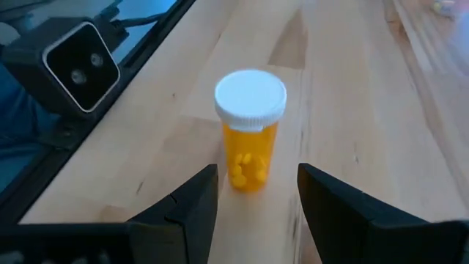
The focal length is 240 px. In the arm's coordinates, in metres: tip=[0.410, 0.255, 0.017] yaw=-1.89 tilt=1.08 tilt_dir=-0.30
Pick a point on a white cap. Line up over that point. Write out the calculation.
White cap: pixel (250, 90)
Going straight down, the gripper lands at: (262, 173)
Error right in the image ≈ -0.005 m
Error up in the image ≈ 0.011 m
Image right, in the arm's axes = (cos(yaw), sin(yaw)) = (cos(-1.89), sin(-1.89)) = (-0.314, -0.949)
Image up, in the arm's axes = (-sin(yaw), cos(yaw)) = (0.949, -0.314)
Move = error right × image right + error up × image up = -0.005 × (-0.314, -0.949) + 0.011 × (0.949, -0.314) = (0.012, 0.001) m
New position = tip + move = (0.410, 0.255) + (0.012, 0.001) = (0.422, 0.256) m
Distance to move = √(0.012² + 0.001²) = 0.012 m
Lined up already (within 0.02 m)? 0.012 < 0.02, so yes
